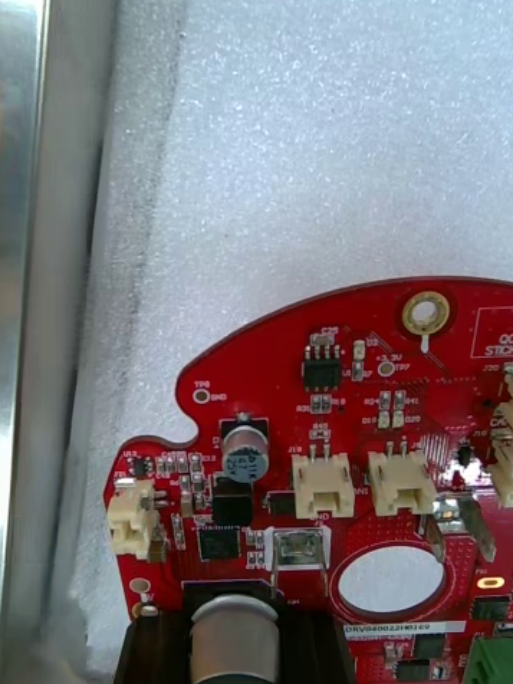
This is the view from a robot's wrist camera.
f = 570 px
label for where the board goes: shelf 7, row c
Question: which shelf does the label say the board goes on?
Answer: shelf 7

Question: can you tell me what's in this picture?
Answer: a circuit board with curved edges and lots of small parts lies on a pale foam-like surface, with a metallic edge on the left and a gripper-like part at the bottom.

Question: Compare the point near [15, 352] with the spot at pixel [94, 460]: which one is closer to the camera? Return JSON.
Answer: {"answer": "point near [15, 352]"}

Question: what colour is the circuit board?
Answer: red

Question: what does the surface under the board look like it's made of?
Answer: it looks like white foam.

